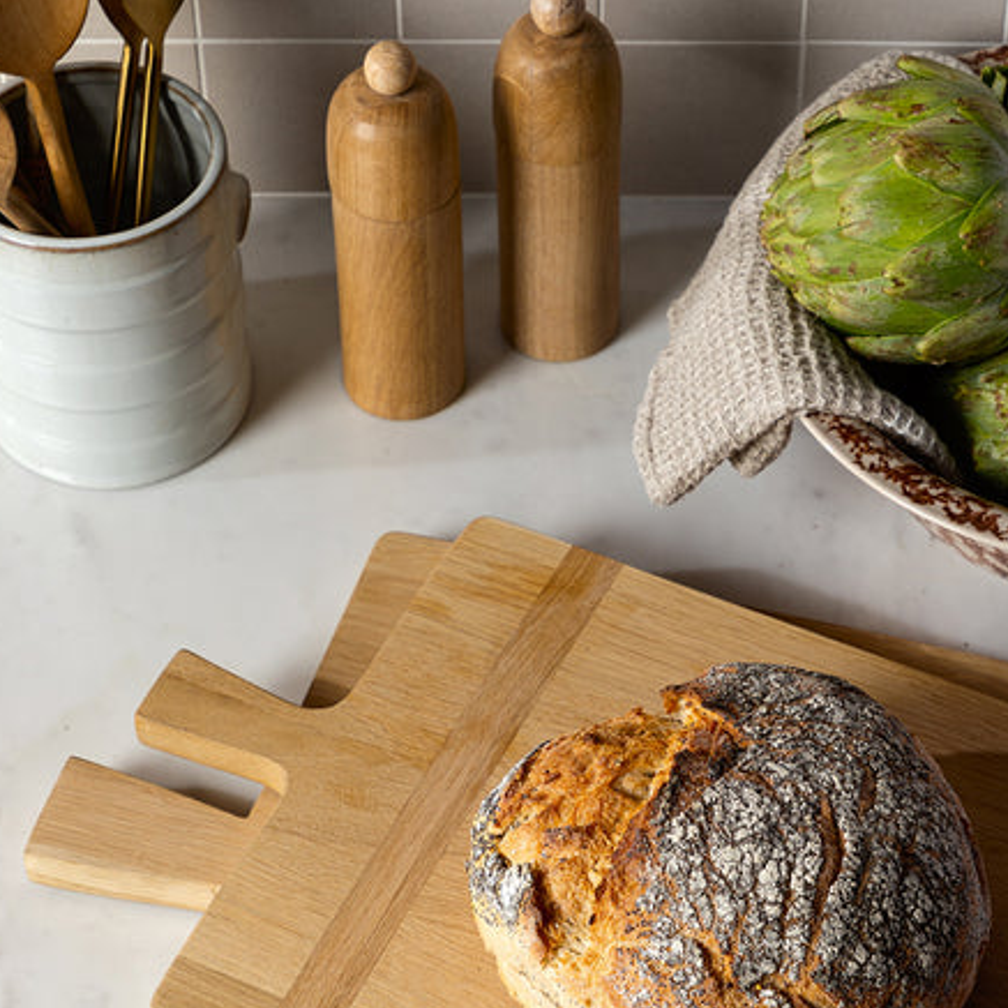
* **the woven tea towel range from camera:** 117 centimetres.
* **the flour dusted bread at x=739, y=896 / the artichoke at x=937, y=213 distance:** 29 centimetres.
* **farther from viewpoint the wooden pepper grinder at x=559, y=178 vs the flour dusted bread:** The wooden pepper grinder.
